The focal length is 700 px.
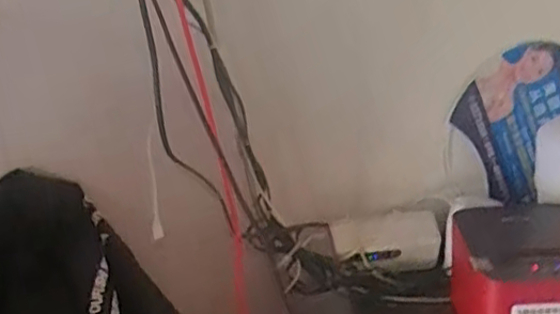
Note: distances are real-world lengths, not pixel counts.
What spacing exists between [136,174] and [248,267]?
14.67 inches

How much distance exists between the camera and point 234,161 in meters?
0.744

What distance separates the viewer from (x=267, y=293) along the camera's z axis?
2.605ft

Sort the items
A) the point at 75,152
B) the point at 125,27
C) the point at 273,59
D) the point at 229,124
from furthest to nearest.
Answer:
the point at 75,152 → the point at 273,59 → the point at 229,124 → the point at 125,27

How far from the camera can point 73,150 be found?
3.401 feet

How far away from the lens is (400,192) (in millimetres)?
803

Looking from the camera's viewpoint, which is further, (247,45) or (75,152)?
(75,152)

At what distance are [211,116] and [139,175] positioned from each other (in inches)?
16.09

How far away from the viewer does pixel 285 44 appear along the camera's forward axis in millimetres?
841

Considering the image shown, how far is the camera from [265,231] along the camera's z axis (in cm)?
76.2

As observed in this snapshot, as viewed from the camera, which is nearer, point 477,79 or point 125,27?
point 125,27

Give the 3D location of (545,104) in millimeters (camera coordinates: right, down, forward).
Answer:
(302, -60, 796)

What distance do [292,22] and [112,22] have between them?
317 mm

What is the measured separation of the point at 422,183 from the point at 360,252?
0.384 ft

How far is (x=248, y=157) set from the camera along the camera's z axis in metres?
0.770

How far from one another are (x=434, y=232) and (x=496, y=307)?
0.656 feet

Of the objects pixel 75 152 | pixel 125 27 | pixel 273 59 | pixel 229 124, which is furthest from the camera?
pixel 75 152

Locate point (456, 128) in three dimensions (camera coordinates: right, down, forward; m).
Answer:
(0.200, -0.032, 0.791)

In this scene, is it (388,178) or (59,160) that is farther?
(59,160)

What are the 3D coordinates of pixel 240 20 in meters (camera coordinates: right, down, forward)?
(-0.043, -0.151, 0.786)

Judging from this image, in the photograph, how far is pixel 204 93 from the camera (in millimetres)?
704

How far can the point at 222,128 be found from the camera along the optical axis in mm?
737

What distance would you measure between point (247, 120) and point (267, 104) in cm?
6.2
